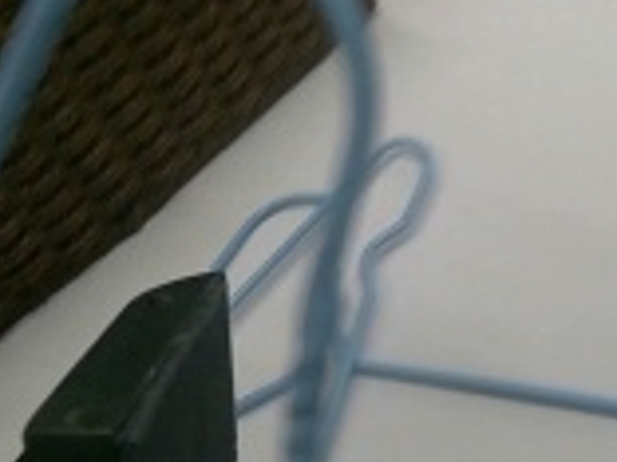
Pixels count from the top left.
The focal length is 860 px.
Estimate how far from the lens the surface at column 603, row 333 is. (in millimeters)
Answer: 285
does the camera sit more than 50 mm from the surface at column 92, row 373
Answer: Yes
the depth at the surface at column 369, row 282 in millimeters?
Answer: 337
Depth reading at the surface at column 413, row 49 in millimeters?
Answer: 440
How much distance lies between the surface at column 433, row 84 and the surface at column 603, row 333, point to point in millimeters?
Answer: 171
